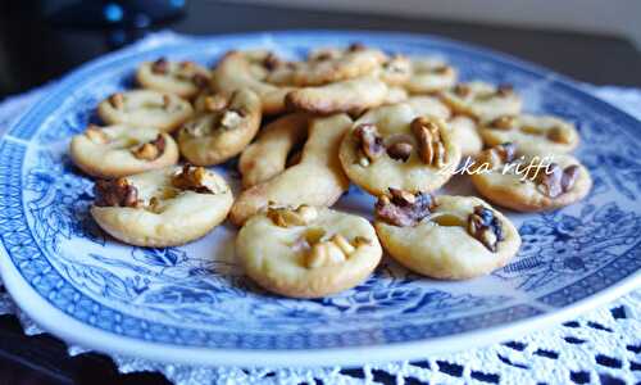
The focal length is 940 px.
At what distance from the camera does the pile of cookie at pixel 321,163 appear? No need to be exact.
Answer:
I'd estimate 33 centimetres.
Compute the depth of the spot at pixel 554,282 in camera coordinates. No need to be exact.
Answer:
Depth: 29 centimetres.
Depth of the cookie at pixel 445,234 from the viewer? No need to be exact.
Answer:
Roughly 30 centimetres from the viewpoint.
Estimate how far the walnut piece at pixel 404,207 lies from the cookie at pixel 445,234 in the physical scene. No need to be exact.
Answer:
Close to 2 centimetres.
How far from the camera would you say the walnut piece at pixel 404,207 is? No need to be exact.
Answer:
Roughly 31 centimetres from the viewpoint.
